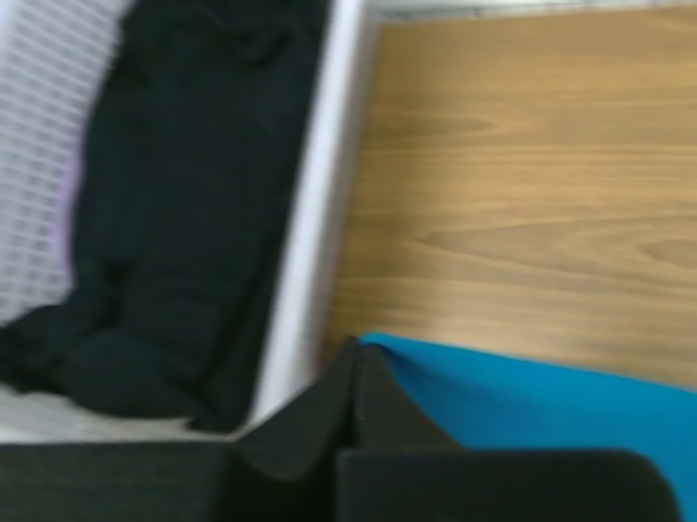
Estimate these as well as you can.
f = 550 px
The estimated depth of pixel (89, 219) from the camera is 359 mm.
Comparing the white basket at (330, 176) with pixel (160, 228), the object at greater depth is pixel (160, 228).
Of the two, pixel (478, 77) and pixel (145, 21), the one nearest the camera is pixel (478, 77).
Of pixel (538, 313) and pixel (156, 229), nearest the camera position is pixel (538, 313).
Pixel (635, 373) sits 265 mm from the camera.
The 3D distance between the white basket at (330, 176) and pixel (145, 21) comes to 226 mm.
